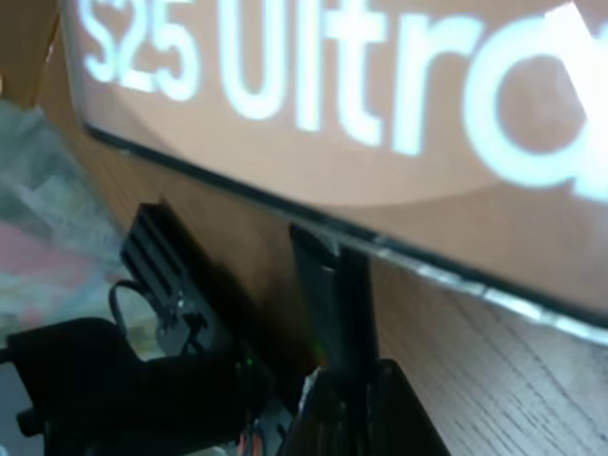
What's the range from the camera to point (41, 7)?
73.5 centimeters
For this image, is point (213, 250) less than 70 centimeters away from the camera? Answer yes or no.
yes
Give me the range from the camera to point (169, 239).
48.0 centimeters
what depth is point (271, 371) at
38.0 centimeters
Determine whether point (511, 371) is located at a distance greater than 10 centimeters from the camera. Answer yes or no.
yes
